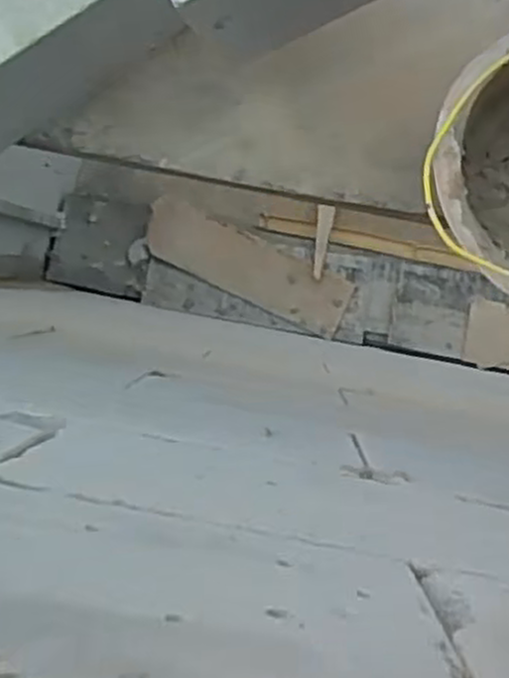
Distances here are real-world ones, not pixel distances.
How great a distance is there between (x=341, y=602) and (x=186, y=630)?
0.288ft

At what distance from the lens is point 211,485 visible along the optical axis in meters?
0.555

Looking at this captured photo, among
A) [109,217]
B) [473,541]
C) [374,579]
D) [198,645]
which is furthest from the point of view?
[109,217]

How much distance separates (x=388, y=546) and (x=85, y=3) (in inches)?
20.63

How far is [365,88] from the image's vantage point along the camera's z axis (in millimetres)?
890

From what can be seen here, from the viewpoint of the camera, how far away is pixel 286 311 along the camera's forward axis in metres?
2.522

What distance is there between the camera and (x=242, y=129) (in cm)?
89.2

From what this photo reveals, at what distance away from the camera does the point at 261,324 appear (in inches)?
98.93

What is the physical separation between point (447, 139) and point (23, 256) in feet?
6.300

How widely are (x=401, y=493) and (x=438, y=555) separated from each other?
151 mm

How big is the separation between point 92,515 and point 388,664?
0.575 ft

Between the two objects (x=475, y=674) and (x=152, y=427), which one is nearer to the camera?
(x=475, y=674)

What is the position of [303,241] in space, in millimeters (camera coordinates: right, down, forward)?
(159, -325, 2526)

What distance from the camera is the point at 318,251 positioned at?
2501 millimetres

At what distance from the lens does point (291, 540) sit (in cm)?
46.1

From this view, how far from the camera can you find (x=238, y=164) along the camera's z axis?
89.3 cm

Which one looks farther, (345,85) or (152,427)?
(345,85)

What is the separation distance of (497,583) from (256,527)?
13.2 centimetres

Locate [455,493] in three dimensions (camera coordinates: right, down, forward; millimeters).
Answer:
(162, 116, 663)

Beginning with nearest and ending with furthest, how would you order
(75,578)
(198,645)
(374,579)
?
(198,645) < (75,578) < (374,579)

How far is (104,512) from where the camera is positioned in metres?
0.447

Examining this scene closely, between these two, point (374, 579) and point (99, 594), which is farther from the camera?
point (374, 579)

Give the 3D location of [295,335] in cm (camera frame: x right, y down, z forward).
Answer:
(13.1, -2.9, 250.7)
